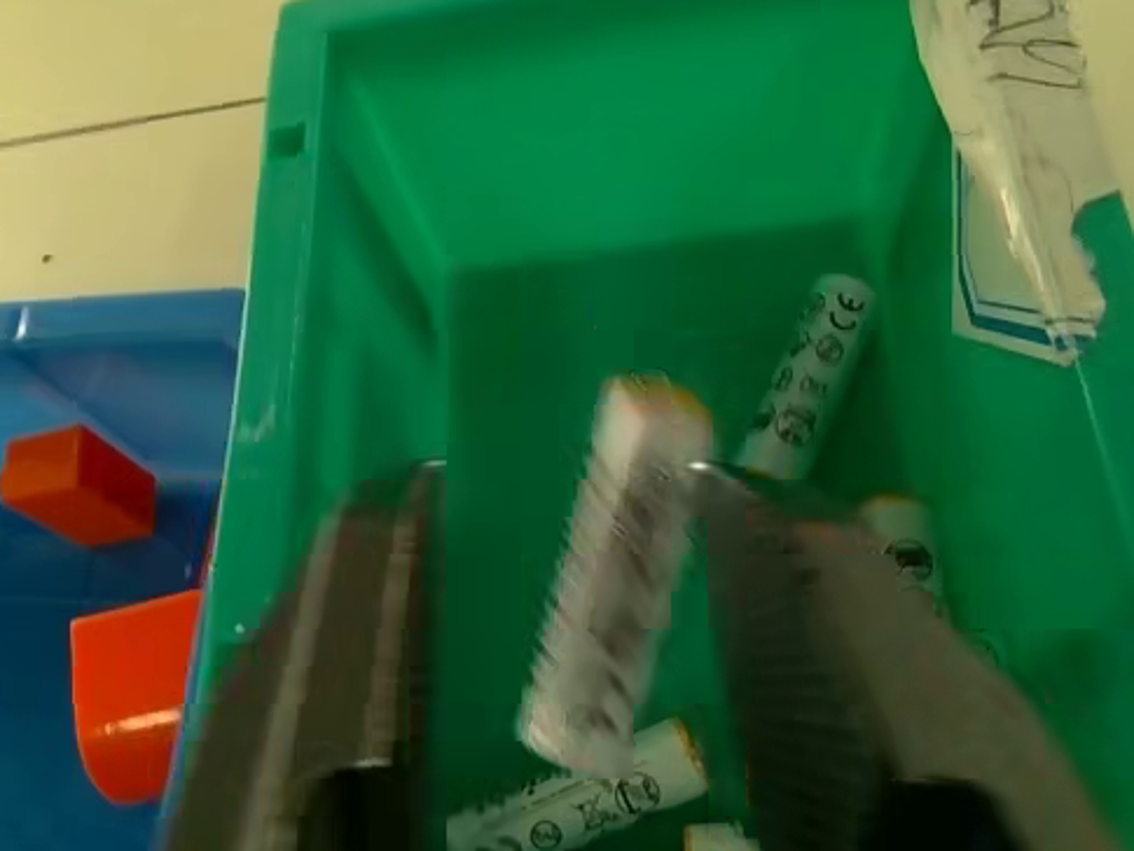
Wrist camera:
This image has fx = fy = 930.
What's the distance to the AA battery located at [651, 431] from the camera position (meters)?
0.111 m.
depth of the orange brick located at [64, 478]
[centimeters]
20.5 cm.
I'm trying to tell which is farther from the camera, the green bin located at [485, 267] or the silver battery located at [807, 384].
The green bin.
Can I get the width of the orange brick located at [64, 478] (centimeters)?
3.8 cm.
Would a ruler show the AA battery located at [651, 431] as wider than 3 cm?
No.
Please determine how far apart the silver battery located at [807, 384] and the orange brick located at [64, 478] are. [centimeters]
15.9 cm.
